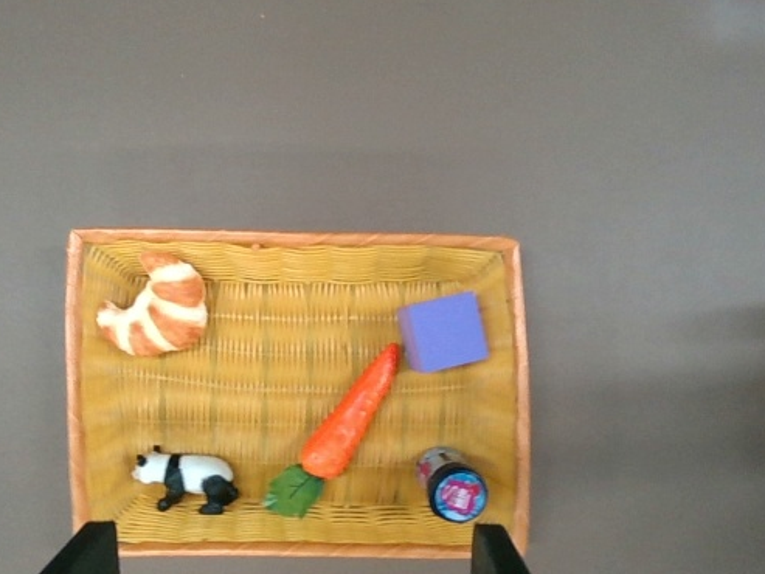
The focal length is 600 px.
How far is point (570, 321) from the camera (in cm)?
59.2
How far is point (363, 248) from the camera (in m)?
0.529
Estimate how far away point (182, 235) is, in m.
0.518
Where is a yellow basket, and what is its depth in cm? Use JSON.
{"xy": [301, 303], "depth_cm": 58.1}
